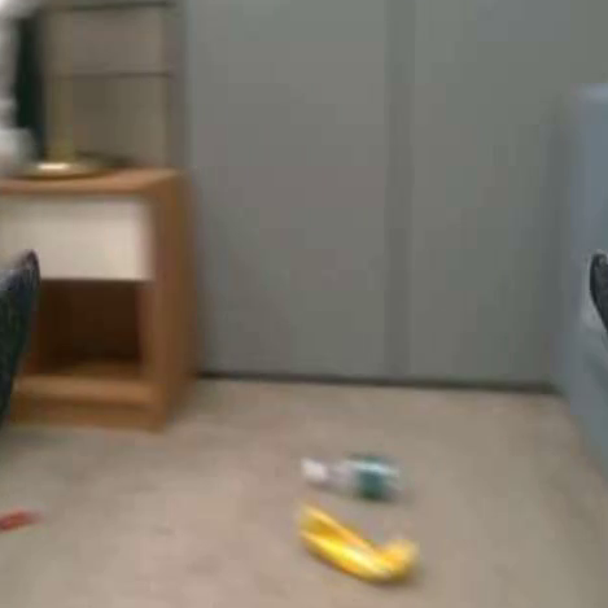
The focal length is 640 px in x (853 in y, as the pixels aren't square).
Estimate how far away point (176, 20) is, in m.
1.574
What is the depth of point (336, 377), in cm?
167.5
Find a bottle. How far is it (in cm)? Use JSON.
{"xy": [351, 475], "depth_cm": 122.9}
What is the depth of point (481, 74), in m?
1.469
